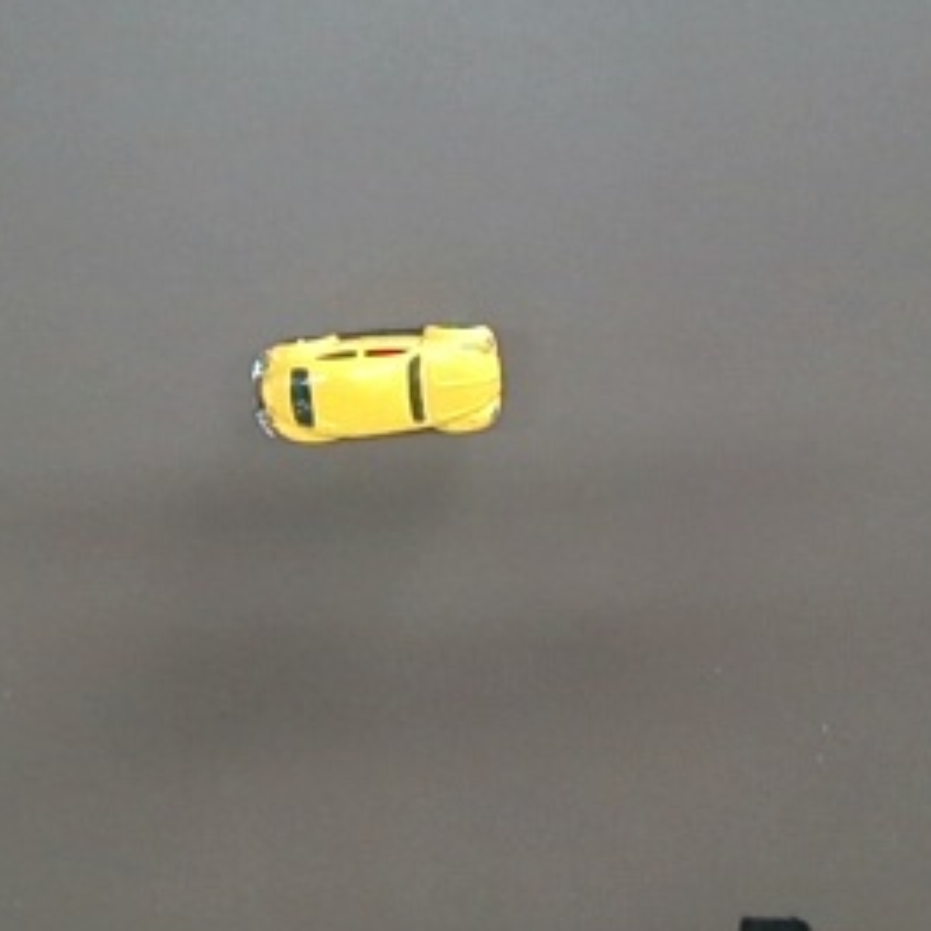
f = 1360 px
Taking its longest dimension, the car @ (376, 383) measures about 10.8 cm.
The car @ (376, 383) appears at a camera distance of 58.4 cm.
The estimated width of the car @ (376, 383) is 4.5 cm.
